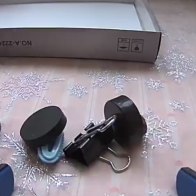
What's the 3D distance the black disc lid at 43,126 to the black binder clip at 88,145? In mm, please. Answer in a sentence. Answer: In the real scene, the black disc lid at 43,126 and the black binder clip at 88,145 are separated by 32 mm, point to point.
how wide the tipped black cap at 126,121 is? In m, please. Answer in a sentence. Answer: To grasp the tipped black cap at 126,121, the gripper must open about 0.019 m.
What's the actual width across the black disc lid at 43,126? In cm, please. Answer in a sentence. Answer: A grasp on the black disc lid at 43,126 requires a jaw opening of about 3.2 cm.
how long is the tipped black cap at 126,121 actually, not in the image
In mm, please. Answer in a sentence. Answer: Judging from the image, the tipped black cap at 126,121 is about 34 mm long.
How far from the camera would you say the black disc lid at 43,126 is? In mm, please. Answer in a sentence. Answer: The depth of the black disc lid at 43,126 is 165 mm.
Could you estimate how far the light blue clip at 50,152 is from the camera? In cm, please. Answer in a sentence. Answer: The camera is separated from the light blue clip at 50,152 by 16.1 cm.
